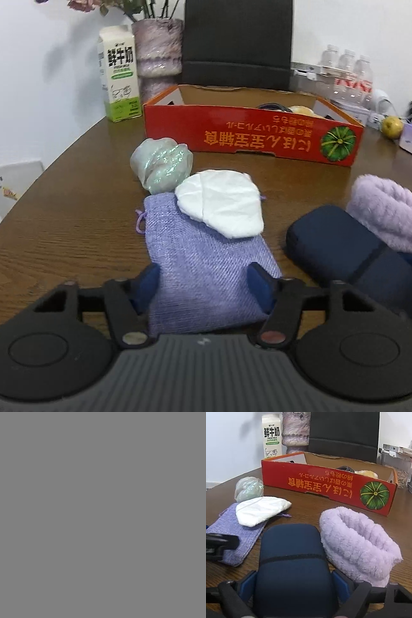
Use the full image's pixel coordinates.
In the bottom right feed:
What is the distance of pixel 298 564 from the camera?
0.414ft

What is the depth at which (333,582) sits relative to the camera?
0.117m

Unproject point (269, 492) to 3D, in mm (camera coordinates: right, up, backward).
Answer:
(-94, 57, -377)

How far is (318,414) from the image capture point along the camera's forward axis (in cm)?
50.2

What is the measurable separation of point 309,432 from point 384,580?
1.883 ft

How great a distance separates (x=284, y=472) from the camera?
367mm

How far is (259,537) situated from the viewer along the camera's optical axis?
0.218m

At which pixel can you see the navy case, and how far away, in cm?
(292, 559), 13.1 cm

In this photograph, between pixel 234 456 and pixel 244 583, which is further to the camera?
pixel 234 456

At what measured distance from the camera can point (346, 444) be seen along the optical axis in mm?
512

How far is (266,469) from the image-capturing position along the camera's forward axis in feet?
1.274

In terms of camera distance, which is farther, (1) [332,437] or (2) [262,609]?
(1) [332,437]

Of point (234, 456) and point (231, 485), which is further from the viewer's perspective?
point (234, 456)

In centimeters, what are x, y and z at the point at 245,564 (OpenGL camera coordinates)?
(-7.6, -5.7, -17.1)

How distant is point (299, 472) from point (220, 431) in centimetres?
81.1

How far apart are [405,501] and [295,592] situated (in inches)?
16.32

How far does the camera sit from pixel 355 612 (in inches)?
2.26

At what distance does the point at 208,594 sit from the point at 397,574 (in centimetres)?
19.9
